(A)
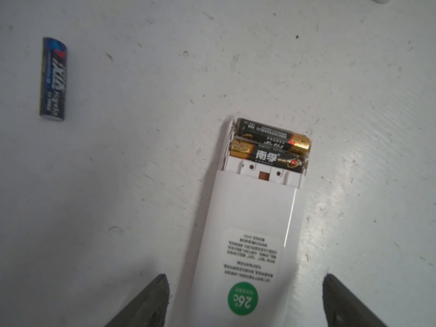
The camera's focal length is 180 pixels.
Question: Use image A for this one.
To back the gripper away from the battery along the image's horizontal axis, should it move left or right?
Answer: Right

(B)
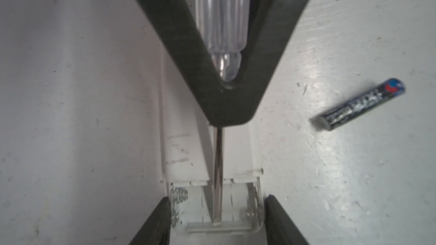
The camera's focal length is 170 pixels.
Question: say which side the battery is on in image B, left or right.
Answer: Right

